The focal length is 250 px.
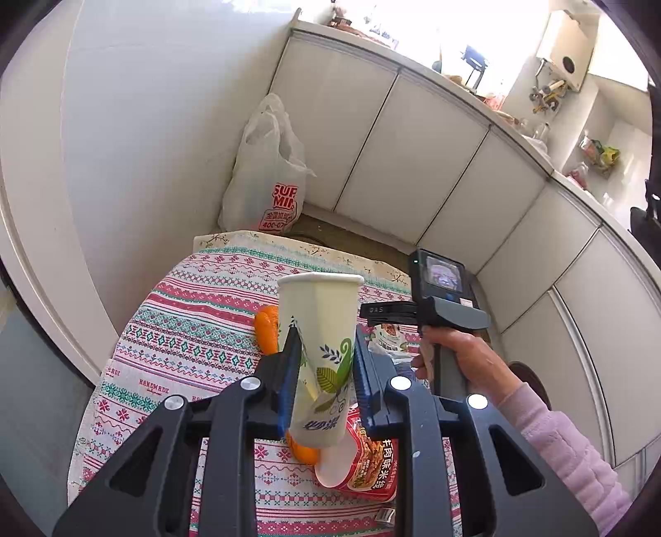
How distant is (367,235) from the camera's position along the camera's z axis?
1.093m

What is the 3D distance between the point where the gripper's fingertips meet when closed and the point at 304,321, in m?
0.029

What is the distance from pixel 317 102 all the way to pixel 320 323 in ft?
2.872

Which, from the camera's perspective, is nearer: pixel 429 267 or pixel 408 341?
pixel 429 267

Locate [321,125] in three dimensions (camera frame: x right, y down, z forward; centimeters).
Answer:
(-1.7, -51.9, 79.0)

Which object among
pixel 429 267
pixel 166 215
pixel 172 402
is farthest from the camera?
pixel 166 215

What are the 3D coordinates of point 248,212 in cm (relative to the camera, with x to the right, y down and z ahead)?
(-24.9, -19.5, 77.2)

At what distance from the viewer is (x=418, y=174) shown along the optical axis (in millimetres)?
873

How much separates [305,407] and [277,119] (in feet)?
2.611

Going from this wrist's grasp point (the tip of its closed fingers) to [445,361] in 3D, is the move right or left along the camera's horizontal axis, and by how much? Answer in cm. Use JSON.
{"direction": "right", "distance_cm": 11.9}

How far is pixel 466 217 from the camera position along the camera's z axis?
3.143 feet

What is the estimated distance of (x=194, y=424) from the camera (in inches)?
2.41

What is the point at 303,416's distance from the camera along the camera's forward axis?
0.108 meters

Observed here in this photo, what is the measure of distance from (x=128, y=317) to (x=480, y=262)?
4.525 ft

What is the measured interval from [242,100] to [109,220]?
0.507 m

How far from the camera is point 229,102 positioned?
510 mm

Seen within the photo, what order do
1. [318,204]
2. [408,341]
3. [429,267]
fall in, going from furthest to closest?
1. [318,204]
2. [408,341]
3. [429,267]

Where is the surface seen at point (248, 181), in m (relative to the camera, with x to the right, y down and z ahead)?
(-0.238, -0.283, 0.727)

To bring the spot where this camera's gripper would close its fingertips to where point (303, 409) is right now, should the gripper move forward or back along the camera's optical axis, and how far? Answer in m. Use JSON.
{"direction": "back", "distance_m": 0.023}

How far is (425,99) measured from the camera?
679 millimetres

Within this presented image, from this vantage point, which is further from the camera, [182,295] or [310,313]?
[182,295]

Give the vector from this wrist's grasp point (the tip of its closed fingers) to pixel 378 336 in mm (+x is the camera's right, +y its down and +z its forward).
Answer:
(87, 69, 275)

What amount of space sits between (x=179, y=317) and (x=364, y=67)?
2.884ft

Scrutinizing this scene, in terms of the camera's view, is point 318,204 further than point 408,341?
Yes

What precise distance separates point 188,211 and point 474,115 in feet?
3.249

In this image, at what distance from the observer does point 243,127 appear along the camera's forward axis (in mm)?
687

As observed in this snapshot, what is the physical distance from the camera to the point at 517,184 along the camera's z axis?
0.808 m
